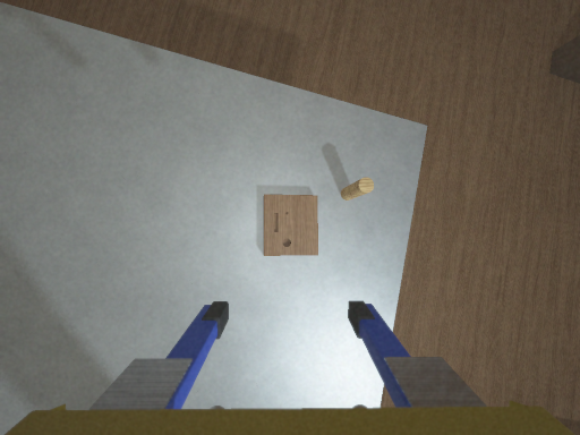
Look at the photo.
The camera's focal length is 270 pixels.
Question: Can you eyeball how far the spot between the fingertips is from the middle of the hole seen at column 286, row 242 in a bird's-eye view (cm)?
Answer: approx. 5.0 cm

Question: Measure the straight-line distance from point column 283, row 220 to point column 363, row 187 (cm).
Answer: approx. 14.3 cm

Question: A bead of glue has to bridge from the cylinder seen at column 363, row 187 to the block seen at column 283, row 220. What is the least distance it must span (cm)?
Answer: approx. 5.1 cm

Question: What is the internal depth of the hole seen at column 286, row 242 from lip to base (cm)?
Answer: approx. 0.9 cm

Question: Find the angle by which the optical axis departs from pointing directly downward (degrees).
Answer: approx. 9 degrees

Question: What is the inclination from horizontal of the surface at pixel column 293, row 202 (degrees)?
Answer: approx. 0 degrees

